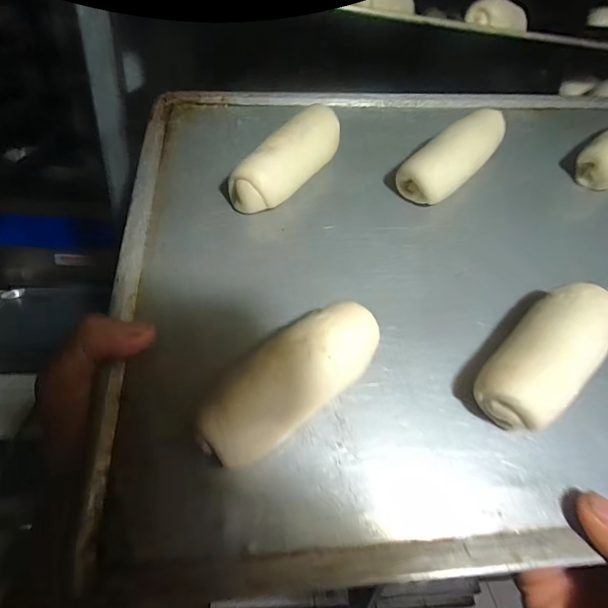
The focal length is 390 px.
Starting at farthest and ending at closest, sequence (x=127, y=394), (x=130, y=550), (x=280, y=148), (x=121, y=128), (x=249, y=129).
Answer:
(x=121, y=128) > (x=249, y=129) > (x=280, y=148) > (x=127, y=394) > (x=130, y=550)

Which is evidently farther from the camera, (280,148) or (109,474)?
(280,148)

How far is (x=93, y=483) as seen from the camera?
0.553ft

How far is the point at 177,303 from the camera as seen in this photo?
22.1 centimetres

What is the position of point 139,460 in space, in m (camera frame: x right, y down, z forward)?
(-0.074, 0.070, 0.174)

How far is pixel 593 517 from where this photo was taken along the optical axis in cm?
16.3

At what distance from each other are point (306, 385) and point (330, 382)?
1.5 centimetres

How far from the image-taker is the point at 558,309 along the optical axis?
7.79 inches

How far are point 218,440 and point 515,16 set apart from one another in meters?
0.465

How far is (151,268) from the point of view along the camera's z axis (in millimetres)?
231

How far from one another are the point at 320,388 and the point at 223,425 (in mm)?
45

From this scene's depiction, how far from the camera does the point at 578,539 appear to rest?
167mm

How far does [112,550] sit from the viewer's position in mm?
156

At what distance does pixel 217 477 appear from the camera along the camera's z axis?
0.171 metres

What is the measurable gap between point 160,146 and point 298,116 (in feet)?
0.341

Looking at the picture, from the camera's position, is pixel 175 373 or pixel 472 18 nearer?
pixel 175 373

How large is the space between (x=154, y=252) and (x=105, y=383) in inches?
3.33

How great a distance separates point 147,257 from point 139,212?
0.034 m

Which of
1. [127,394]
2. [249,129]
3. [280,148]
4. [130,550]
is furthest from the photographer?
[249,129]

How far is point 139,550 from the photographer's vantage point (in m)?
0.157

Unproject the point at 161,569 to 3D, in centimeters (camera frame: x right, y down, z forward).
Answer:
(-5.7, 10.6, 15.5)

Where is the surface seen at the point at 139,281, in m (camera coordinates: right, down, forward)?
(-0.095, -0.013, 0.224)
